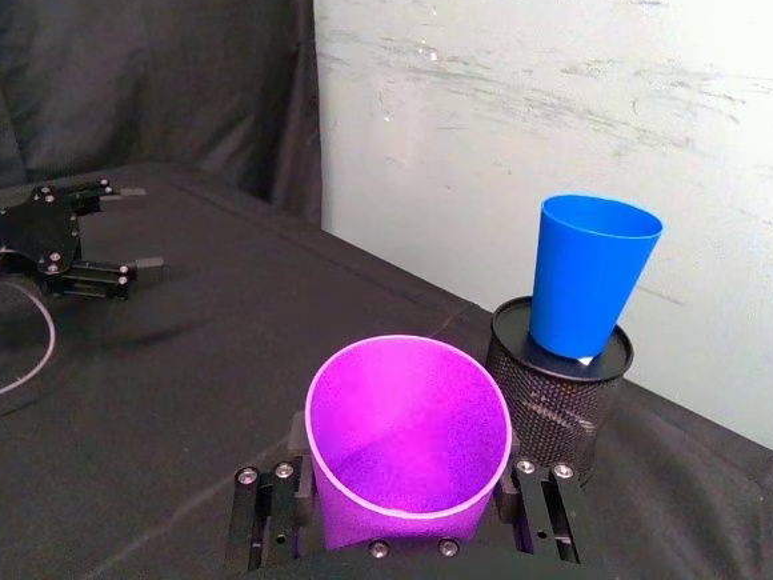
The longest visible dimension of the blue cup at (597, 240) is 3.7 in.
